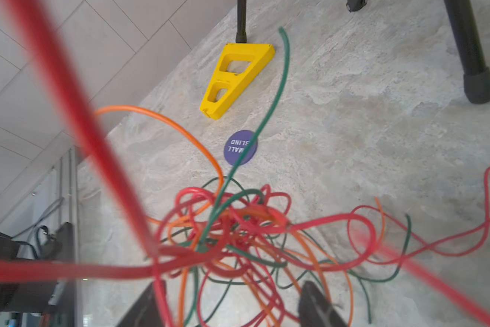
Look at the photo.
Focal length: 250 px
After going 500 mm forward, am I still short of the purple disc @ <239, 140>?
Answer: no
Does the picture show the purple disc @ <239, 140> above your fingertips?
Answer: yes
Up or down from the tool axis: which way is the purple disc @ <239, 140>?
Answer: down
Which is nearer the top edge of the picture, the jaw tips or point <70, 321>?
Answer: the jaw tips
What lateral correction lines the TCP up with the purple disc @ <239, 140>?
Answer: 10 mm to the right
